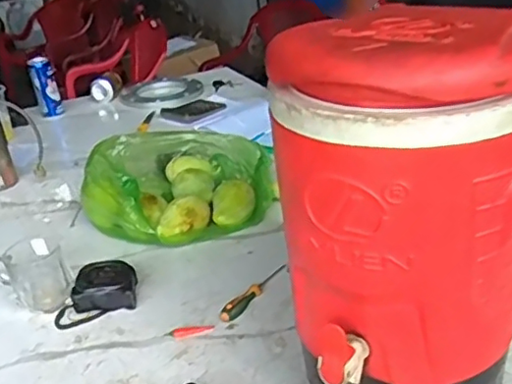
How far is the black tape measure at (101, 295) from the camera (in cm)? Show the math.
Edge pixels: (54, 318), (137, 292)
Physical span ≈ 12.2 cm
Span in pixels = √((137 - 54)² + (318 - 292)²) = 87 px
Focal length ≈ 610 px
Depth = focal length · physical span / span in pixels = 610 · 12.2 / 87 = 85.5 cm
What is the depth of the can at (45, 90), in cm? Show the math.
Edge pixels: (37, 56), (54, 117)
Physical span ≈ 17.1 cm
Span in pixels = √((54 - 37)² + (117 - 56)²) = 63 px
Depth = focal length · physical span / span in pixels = 610 · 17.1 / 63 = 165.6 cm
